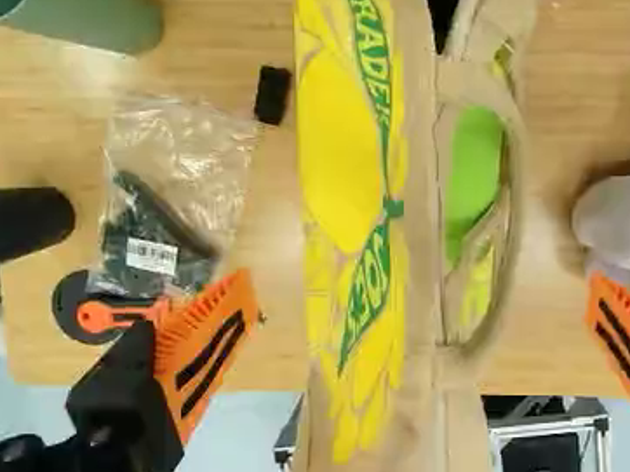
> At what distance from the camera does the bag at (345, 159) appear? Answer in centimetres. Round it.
Looks like 34 centimetres.
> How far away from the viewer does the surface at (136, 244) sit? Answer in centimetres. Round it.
Depth: 52 centimetres.
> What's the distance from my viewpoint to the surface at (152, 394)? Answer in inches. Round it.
5 inches from the camera.
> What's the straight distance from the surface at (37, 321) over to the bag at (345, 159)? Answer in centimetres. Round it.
Around 47 centimetres, point to point.
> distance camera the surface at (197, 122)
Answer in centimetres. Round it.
It's about 50 centimetres away.
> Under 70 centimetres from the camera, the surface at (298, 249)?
yep
